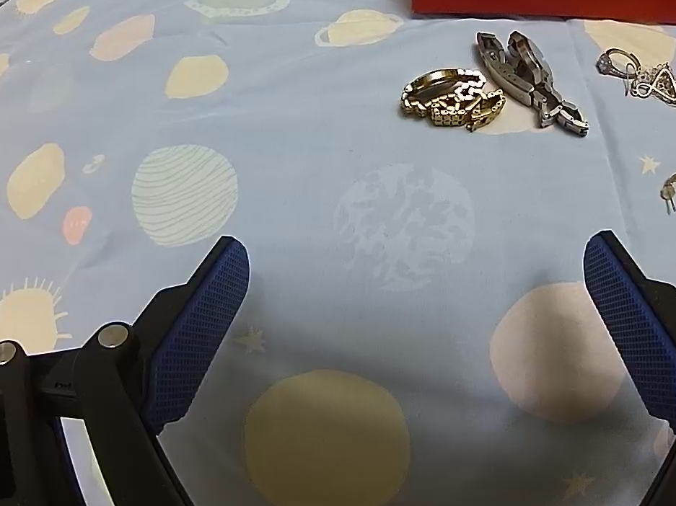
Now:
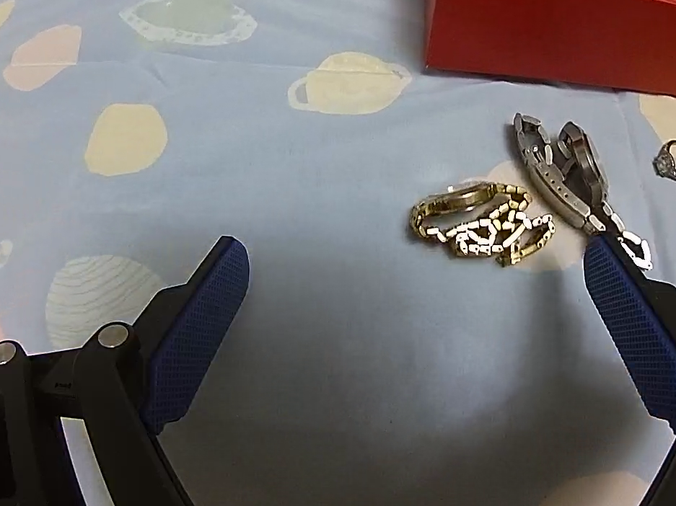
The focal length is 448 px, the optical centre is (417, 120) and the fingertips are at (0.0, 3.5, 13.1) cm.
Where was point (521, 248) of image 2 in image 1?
[479, 112]
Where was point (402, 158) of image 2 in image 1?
[394, 68]
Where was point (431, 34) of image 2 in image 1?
out of view
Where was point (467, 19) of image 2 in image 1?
out of view
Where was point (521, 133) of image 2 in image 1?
[481, 45]
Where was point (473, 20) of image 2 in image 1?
out of view
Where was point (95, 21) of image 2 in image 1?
[165, 11]
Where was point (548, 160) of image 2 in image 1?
[502, 60]
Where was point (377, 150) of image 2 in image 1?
[378, 65]
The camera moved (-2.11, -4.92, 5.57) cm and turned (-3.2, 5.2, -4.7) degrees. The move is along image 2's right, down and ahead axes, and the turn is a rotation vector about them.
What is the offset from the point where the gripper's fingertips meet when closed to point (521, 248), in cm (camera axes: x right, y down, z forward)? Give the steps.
Same point in image 1: (479, 112)
Lens distortion: small
With the camera's turn undone = (479, 112) rotated by (3.2, -5.2, 4.7) degrees = (440, 91)
Shift in y = 91 - 248 = -157 px
Pixels from centre = 91 - 120 = -29 px
Depth = (focal length × move down - pixels from centre × move ahead) / shift = (448 × (-4.92) - (-29) × 5.57) / (-157) = (-2204.16 - (-161.53)) / (-157) = -2042.63 / (-157) = 13.0 cm
Right of the camera ≈ 3.1 cm
Down from the camera ≈ 3.9 cm
Offset = (right, down, depth) - fingertips = (3.1, 3.9, 13.0) - (0.0, 3.5, 13.1) = (3.1, 0.4, -0.1) cm
Would the fingertips close on that exact spot? maybe
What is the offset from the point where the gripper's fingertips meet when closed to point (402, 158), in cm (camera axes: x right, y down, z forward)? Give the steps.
Same point in image 1: (394, 68)
Lens distortion: small
With the camera's turn undone = (394, 68) rotated by (3.2, -5.2, 4.7) degrees = (358, 38)
Shift in y = 38 - 158 = -120 px
Pixels from centre = 38 - 120 = -82 px
Depth = (focal length × move down - pixels from centre × move ahead) / shift = (448 × (-4.92) - (-82) × 5.57) / (-120) = (-2204.16 - (-456.74)) / (-120) = -1747.42 / (-120) = 14.6 cm
Right of the camera = (x - centre x) × depth / focal length = (402 - 417) × 14.6 / 448 = -0.5 cm
Down from the camera = (y - centre y) × depth / focal length = (158 - 120) × 14.6 / 448 = 1.2 cm
Offset = (right, down, depth) - fingertips = (-0.5, 1.2, 14.6) - (0.0, 3.5, 13.1) = (-0.5, -2.3, 1.5) cm
Would the fingertips close on that exact spot? no
